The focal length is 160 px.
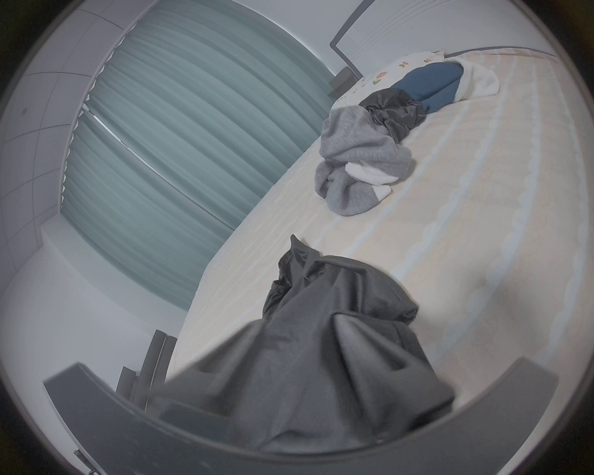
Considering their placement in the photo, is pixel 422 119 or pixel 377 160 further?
pixel 422 119

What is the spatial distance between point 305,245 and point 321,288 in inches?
4.11

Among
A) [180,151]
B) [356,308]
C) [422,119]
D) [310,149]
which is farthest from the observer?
[180,151]

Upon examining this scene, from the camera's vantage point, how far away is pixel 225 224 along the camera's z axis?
150.3 centimetres

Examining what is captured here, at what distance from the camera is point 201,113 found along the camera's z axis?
3.249 ft

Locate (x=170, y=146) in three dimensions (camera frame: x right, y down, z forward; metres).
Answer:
(-1.111, -0.805, 1.055)

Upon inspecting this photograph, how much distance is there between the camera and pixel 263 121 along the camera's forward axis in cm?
112.9

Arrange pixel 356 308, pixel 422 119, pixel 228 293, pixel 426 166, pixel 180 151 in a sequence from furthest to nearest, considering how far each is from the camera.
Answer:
1. pixel 180 151
2. pixel 228 293
3. pixel 422 119
4. pixel 426 166
5. pixel 356 308

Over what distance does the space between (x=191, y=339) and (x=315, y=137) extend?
1611mm

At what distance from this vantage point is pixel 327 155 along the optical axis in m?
0.299

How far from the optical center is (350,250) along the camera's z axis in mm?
214

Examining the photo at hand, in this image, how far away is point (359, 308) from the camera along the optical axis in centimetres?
14.4

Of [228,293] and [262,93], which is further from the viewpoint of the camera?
[262,93]

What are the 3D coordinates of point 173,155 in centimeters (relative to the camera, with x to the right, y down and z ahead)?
(-109.1, -73.4, 109.8)

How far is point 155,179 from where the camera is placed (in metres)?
1.155

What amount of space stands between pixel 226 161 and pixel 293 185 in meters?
0.937

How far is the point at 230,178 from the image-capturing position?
4.288 ft

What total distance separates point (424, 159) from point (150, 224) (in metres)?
2.112

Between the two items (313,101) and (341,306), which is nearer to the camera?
(341,306)

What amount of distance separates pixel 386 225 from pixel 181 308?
9.356 ft

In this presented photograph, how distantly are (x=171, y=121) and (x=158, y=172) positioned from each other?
476mm

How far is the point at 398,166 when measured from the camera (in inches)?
7.58

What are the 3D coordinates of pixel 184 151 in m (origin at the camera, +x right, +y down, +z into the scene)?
(-0.968, -0.755, 1.109)
